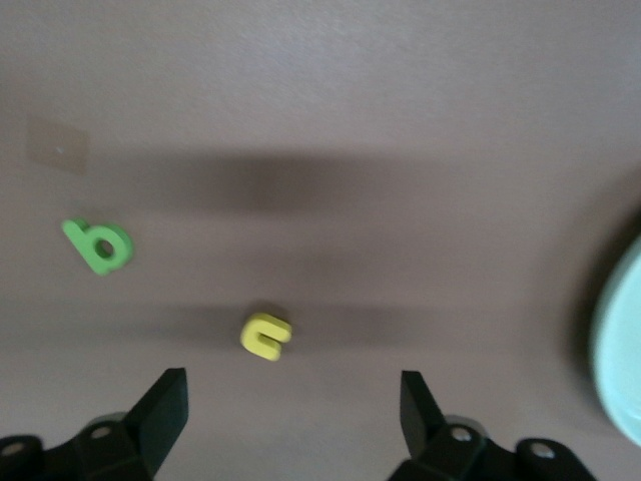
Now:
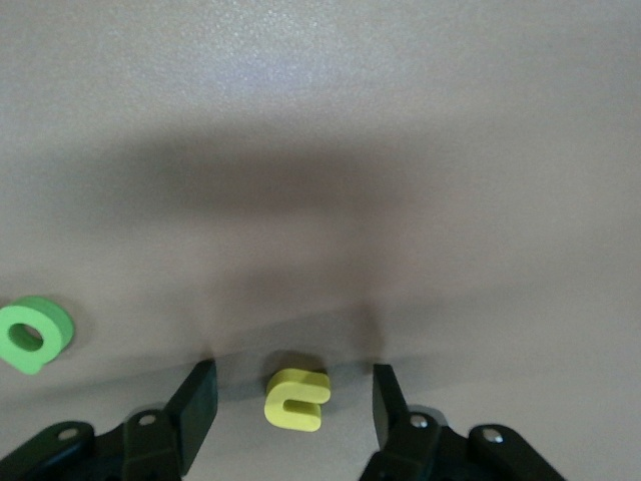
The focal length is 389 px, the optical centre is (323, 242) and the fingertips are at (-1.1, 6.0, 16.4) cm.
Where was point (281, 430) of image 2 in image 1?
[251, 353]
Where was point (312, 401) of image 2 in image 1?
[277, 339]
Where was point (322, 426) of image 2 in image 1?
[280, 358]
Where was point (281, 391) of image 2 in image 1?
[256, 326]
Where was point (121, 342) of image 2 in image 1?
[161, 269]
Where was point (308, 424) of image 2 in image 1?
[271, 355]
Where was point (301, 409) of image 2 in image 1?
[267, 342]
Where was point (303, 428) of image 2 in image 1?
[267, 357]
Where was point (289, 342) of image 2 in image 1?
[270, 295]
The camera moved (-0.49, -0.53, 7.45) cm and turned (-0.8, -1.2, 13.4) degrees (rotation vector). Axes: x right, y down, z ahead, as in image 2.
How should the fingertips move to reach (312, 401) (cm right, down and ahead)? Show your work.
Match in image 1: (277, 339)
Lens distortion: small
Without the rotation = (277, 339) rotated by (0.8, 1.2, -13.4) degrees = (308, 340)
Disparity in y = 340 − 401 = -61 px
Pixels from centre = 340 − 242 = 98 px
Depth = (focal length × move down − pixels from centre × move ahead) ÷ disparity = (389 × (-0.53) − 98 × 7.45) ÷ (-61) = (-206.17 − 730.1) ÷ (-61) = -936.27 ÷ (-61) = 15.3 cm
Right of the camera = (x − centre x) × depth ÷ focal length = (312 − 323) × 15.3 ÷ 389 = -0.4 cm
Down from the camera = (y − centre y) × depth ÷ focal length = (401 − 242) × 15.3 ÷ 389 = 6.3 cm
From the fingertips = (right, down, depth) − fingertips = (-0.4, 6.3, 15.3) − (-1.1, 6.0, 16.4) = (0.7, 0.3, -1.1) cm
Is that point where the fingertips would close? yes
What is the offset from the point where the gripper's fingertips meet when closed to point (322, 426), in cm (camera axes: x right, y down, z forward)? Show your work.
Match in image 1: (280, 358)
Lens distortion: small
Without the rotation = (280, 358) rotated by (0.8, 1.2, -13.4) degrees = (316, 358)
Disparity in y = 358 − 426 = -68 px
Pixels from centre = 358 − 242 = 116 px
Depth = (focal length × move down − pixels from centre × move ahead) ÷ disparity = (389 × (-0.53) − 116 × 7.45) ÷ (-68) = (-206.17 − 864.2) ÷ (-68) = -1070.37 ÷ (-68) = 15.7 cm
Right of the camera = (x − centre x) × depth ÷ focal length = (322 − 323) × 15.7 ÷ 389 = 0.0 cm
Down from the camera = (y − centre y) × depth ÷ focal length = (426 − 242) × 15.7 ÷ 389 = 7.4 cm
From the fingertips = (right, down, depth) − fingertips = (0.0, 7.4, 15.7) − (-1.1, 6.0, 16.4) = (1.1, 1.4, -0.7) cm
Is that point where the fingertips would close? maybe
